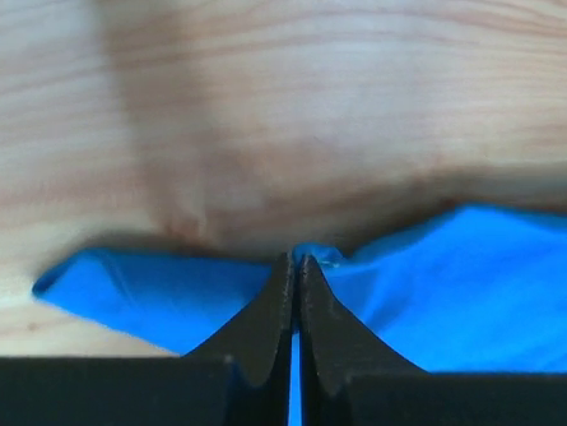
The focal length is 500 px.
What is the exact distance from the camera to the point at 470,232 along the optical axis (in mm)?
169

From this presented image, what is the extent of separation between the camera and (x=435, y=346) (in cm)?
20.6

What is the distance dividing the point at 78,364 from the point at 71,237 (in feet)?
0.426

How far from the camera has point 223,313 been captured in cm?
16.2

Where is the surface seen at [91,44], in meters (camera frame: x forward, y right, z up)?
(0.111, -0.043, 0.038)

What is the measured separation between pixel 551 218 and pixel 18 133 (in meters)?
0.171

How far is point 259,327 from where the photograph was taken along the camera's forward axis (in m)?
0.092

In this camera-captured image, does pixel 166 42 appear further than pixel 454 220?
No

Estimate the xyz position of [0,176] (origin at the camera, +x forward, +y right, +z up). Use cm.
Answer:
(13.2, -7.5, 1.0)

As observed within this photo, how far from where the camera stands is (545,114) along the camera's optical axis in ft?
0.500

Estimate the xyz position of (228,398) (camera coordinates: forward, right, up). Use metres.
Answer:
(0.032, -0.003, -0.012)

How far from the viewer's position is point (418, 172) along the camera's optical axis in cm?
16.0

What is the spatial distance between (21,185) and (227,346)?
0.086 m

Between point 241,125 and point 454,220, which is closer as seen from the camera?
point 241,125

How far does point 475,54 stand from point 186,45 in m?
0.077

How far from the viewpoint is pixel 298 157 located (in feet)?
0.480

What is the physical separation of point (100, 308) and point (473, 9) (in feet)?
0.453

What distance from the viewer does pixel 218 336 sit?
0.089 meters

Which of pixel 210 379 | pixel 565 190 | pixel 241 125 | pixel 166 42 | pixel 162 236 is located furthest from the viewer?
pixel 565 190

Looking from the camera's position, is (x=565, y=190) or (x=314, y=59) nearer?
(x=314, y=59)

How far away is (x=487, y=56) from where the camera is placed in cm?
13.3

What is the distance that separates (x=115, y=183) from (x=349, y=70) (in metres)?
0.072

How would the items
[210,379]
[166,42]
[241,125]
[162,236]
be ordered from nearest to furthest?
[210,379]
[166,42]
[241,125]
[162,236]
